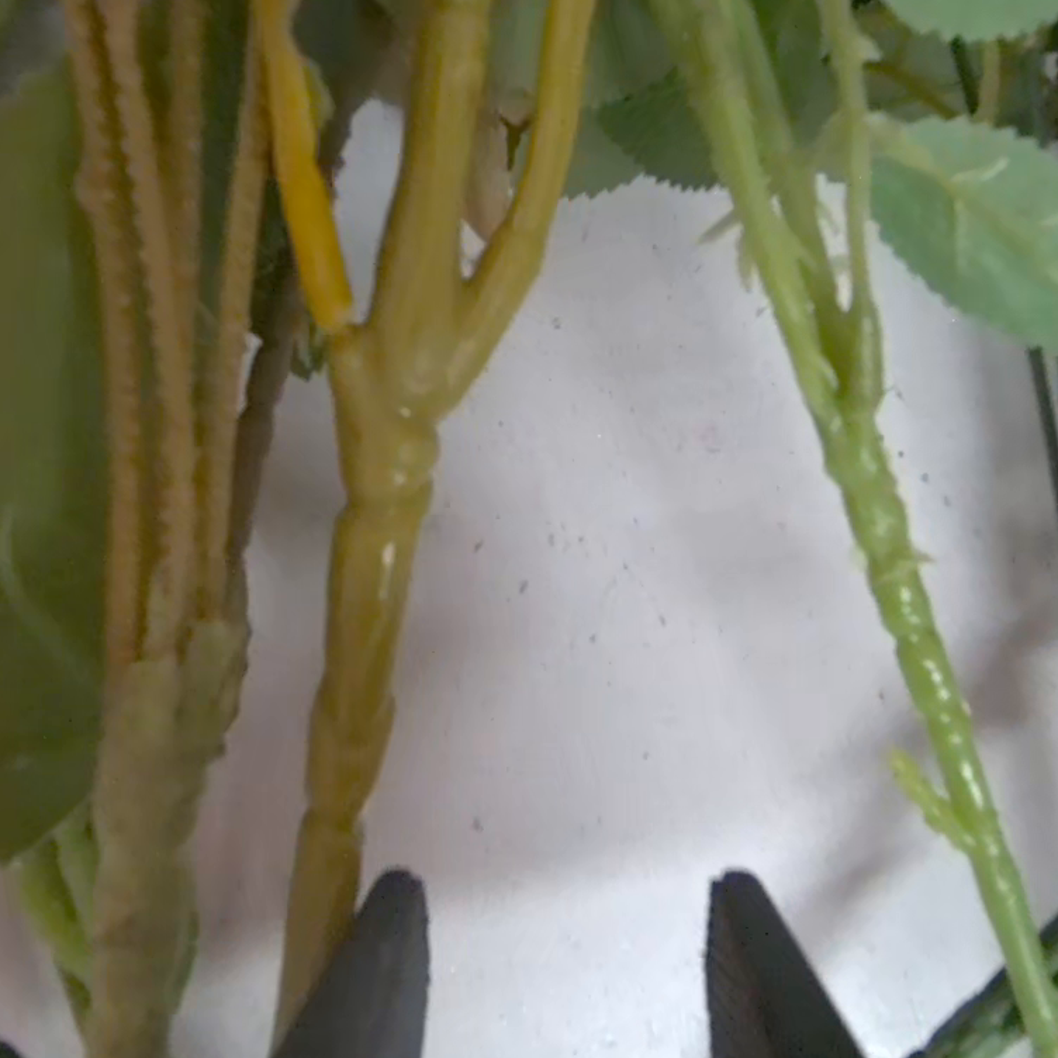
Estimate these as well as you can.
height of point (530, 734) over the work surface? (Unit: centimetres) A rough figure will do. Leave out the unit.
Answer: 0
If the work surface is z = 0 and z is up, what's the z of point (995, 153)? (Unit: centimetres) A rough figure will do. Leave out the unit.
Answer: 6
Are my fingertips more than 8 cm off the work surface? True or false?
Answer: false
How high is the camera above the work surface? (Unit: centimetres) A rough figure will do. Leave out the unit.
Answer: 15
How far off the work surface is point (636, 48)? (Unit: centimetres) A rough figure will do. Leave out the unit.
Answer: 6
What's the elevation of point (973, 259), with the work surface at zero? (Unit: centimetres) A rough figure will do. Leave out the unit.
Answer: 6
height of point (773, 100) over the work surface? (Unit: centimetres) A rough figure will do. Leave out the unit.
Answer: 6
